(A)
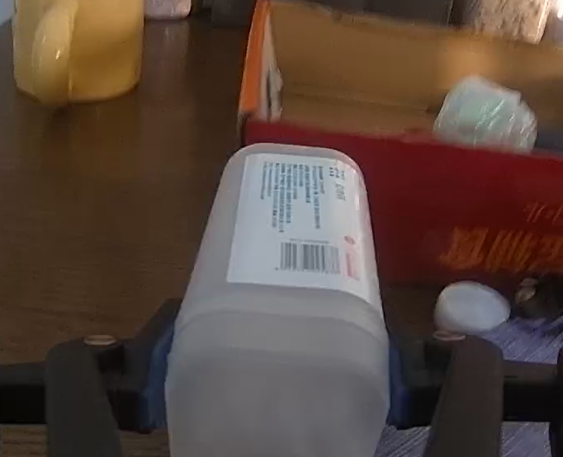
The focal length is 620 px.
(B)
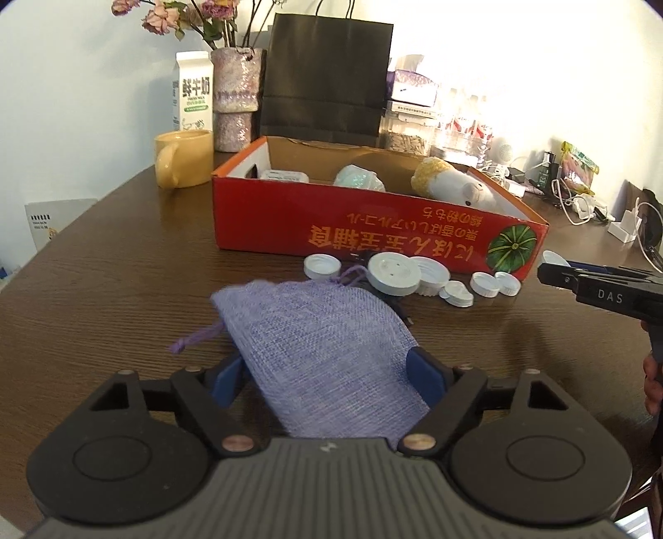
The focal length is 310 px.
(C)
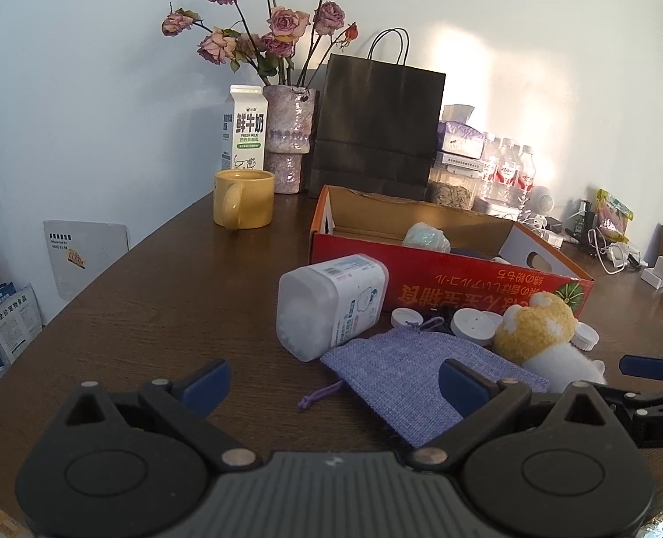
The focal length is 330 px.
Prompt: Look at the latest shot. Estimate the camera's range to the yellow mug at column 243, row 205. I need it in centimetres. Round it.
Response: 45 cm

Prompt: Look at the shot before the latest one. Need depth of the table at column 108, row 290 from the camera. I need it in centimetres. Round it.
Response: 21 cm

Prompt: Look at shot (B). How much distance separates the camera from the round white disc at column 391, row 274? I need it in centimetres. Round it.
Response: 22 cm

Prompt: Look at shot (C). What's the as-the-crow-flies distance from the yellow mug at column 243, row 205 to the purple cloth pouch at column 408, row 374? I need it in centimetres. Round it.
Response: 34 cm

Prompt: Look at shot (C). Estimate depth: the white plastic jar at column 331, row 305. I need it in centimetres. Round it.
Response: 22 cm

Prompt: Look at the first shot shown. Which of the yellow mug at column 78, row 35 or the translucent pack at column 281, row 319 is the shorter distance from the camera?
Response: The translucent pack

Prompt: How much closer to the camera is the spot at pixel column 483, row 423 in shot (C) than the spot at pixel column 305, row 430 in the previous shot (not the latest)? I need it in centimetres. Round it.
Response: 5 cm

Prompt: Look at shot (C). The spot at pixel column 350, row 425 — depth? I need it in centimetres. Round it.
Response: 19 cm

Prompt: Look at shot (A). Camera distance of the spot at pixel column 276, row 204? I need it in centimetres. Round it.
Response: 14 cm

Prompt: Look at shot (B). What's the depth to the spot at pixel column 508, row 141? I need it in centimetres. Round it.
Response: 66 cm

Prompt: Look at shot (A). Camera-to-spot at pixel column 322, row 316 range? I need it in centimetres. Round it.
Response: 10 cm

